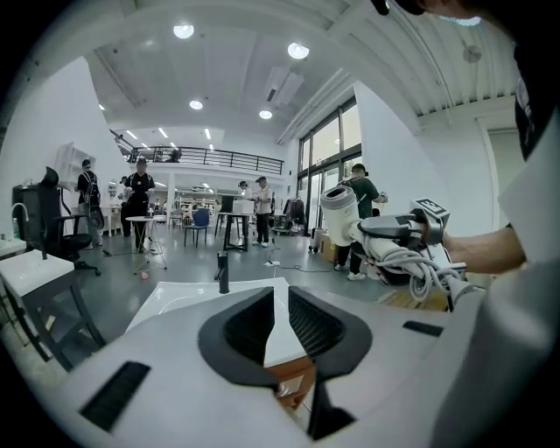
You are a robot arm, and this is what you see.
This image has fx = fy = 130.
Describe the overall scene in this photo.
A wide-angle view shows a bright, high-ceilinged workspace with white walls, a grey floor, tall windows and an upper level with a railing. Several people stand among tables and chairs in the background. In the foreground are dark gripper fingers, and on the right an arm reaches toward a device with a coiled pale cord.
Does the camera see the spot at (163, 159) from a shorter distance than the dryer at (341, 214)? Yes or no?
no
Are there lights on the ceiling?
Yes, several are lit.
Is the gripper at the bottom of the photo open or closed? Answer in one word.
Open
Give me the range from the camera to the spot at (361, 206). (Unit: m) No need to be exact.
1.5 m
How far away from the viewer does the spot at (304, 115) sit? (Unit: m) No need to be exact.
4.1 m
